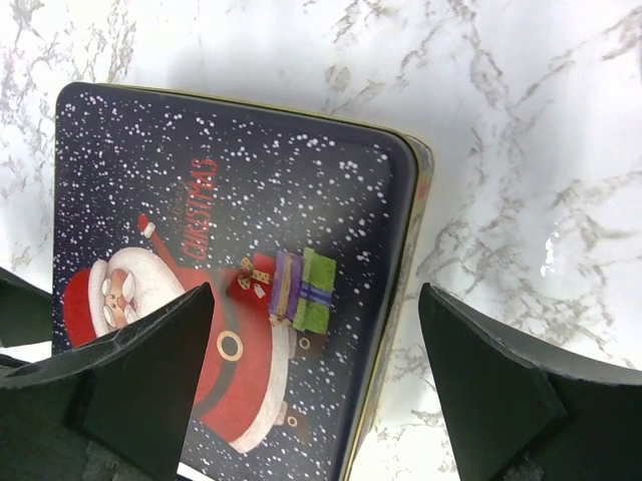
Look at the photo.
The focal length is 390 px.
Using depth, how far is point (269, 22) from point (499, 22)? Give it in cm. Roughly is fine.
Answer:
11
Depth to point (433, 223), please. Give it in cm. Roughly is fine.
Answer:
18
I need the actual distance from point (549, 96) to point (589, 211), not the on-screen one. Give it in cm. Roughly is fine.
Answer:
5
